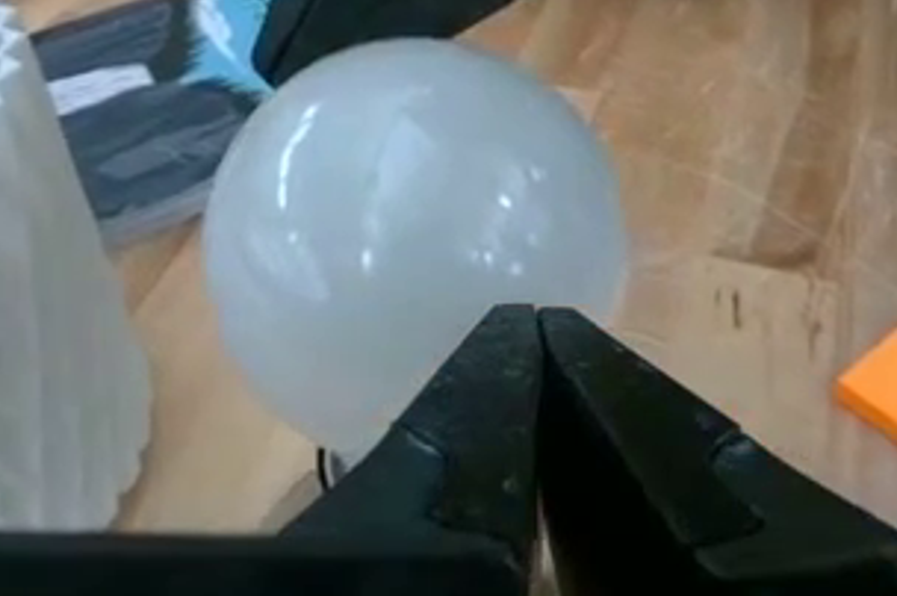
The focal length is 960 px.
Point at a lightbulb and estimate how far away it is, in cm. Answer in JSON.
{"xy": [411, 208], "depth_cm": 11.6}
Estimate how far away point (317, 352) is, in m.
0.119
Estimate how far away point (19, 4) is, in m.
0.458
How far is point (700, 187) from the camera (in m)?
0.327
